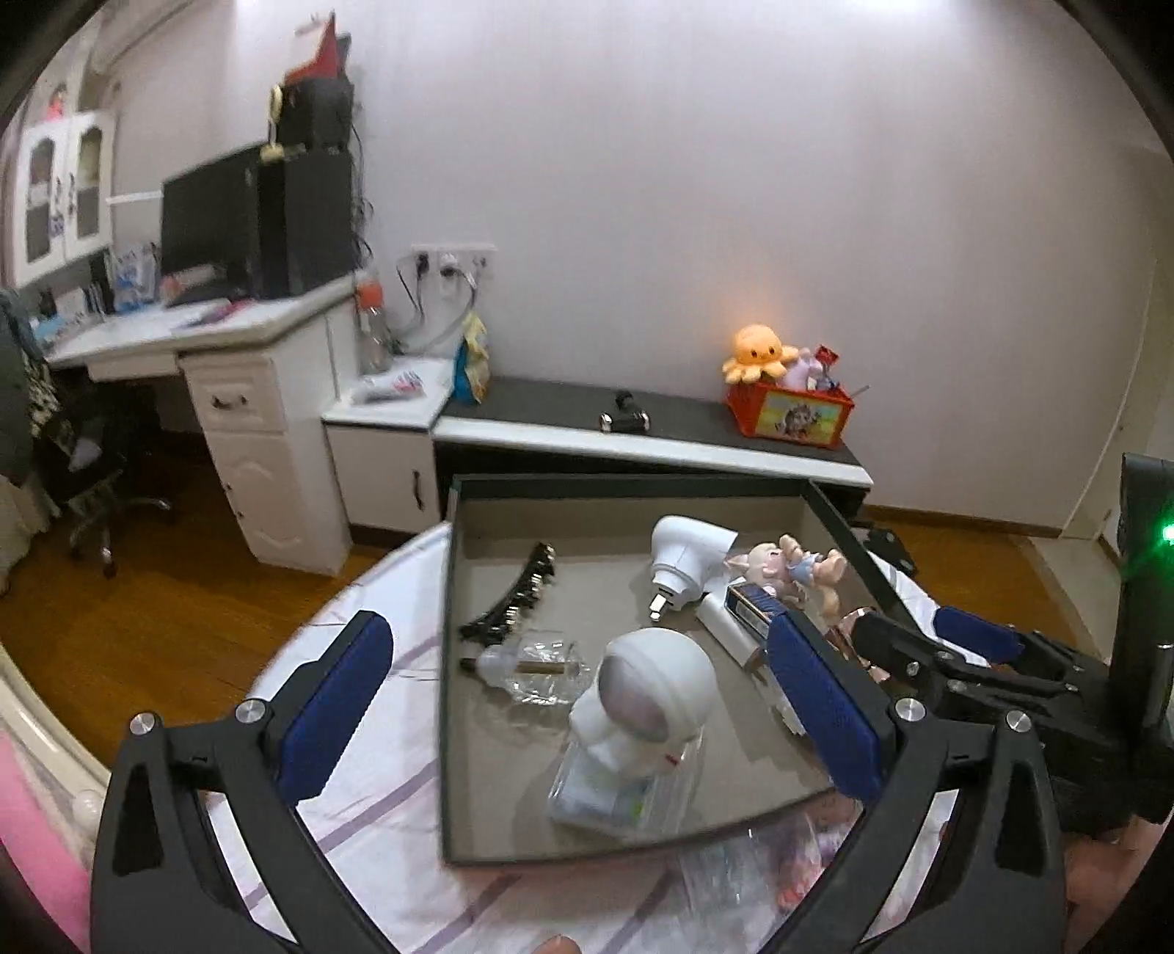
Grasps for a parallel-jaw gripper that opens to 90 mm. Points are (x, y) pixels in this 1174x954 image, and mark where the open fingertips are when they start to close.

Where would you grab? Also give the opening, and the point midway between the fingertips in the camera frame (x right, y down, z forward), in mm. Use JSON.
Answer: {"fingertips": [[566, 674], [720, 744]], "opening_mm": 69, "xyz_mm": [26, 90, 160]}

